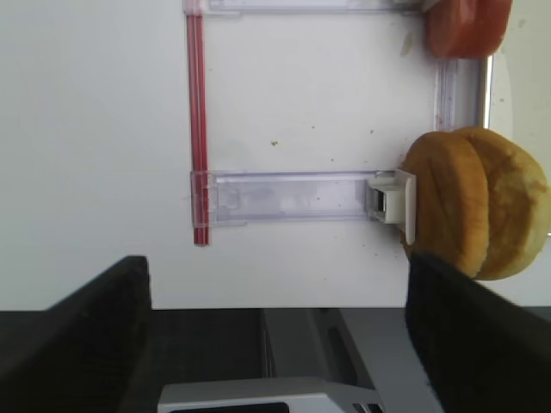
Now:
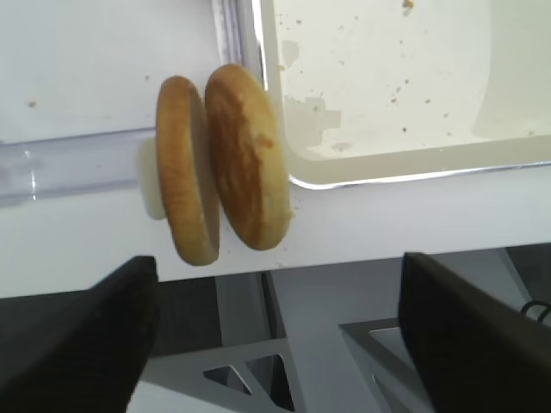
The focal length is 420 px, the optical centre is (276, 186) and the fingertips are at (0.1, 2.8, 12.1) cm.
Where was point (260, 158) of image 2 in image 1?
[534, 199]
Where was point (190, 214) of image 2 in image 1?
[482, 237]
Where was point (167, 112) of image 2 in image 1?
[465, 157]
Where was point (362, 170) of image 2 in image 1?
out of view
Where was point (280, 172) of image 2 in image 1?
[548, 211]
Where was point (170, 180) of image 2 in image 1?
[472, 209]
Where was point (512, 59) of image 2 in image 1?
out of view
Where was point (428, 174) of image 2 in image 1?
out of view
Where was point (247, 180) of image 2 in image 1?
[501, 217]
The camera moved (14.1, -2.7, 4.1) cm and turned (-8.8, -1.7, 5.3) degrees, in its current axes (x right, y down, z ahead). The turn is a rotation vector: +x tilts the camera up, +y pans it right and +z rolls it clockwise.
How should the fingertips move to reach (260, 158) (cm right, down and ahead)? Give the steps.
In image 1: (534, 199)
Lens distortion: small
With the camera's turn undone = (534, 199) rotated by (8.8, 1.7, -5.3) degrees = (552, 109)
Parallax in x = 552 - 260 = 292 px
Pixels from centre = 552 - 276 = 276 px
Depth = (focal length * move right - pixels from centre * move ahead) / parallax = (420 * 14.1 - 276 * 4.1) / 292 = (5922 - 1131.6) / 292 = 4790.4 / 292 = 16.4 cm
Right of the camera = (x - centre x) * depth / focal length = (260 - 276) * 16.4 / 420 = -0.6 cm
Down from the camera = (y - centre y) * depth / focal length = (158 - 186) * 16.4 / 420 = -1.1 cm
From the fingertips = (right, down, depth) - fingertips = (-0.6, -1.1, 16.4) - (0.1, 2.8, 12.1) = (-0.7, -3.9, 4.3) cm
Would closing now pinch that exact spot? no
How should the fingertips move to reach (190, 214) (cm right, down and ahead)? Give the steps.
In image 1: (482, 237)
Lens distortion: small
With the camera's turn undone = (482, 237) rotated by (8.8, 1.7, -5.3) degrees = (498, 153)
Parallax in x = 498 - 190 = 308 px
Pixels from centre = 498 - 276 = 222 px
Depth = (focal length * move right - pixels from centre * move ahead) / parallax = (420 * 14.1 - 222 * 4.1) / 308 = (5922 - 910.2) / 308 = 5011.8 / 308 = 16.3 cm
Right of the camera = (x - centre x) * depth / focal length = (190 - 276) * 16.3 / 420 = -3.3 cm
Down from the camera = (y - centre y) * depth / focal length = (214 - 186) * 16.3 / 420 = 1.1 cm
From the fingertips = (right, down, depth) - fingertips = (-3.3, 1.1, 16.3) - (0.1, 2.8, 12.1) = (-3.4, -1.7, 4.2) cm
Would closing now pinch that exact spot? no
